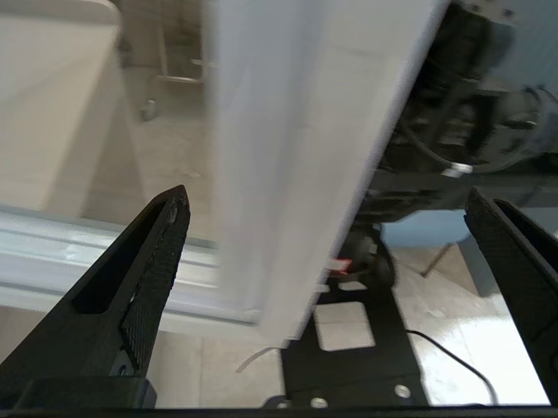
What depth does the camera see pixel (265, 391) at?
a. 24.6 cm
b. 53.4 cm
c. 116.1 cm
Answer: c.
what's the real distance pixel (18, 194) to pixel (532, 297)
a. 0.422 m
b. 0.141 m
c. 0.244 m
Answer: a.
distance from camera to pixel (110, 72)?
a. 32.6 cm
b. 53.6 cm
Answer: b.
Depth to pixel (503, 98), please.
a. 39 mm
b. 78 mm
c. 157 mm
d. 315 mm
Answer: d.
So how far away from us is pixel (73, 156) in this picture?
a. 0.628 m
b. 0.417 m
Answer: b.
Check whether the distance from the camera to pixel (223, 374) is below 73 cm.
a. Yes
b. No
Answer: b.
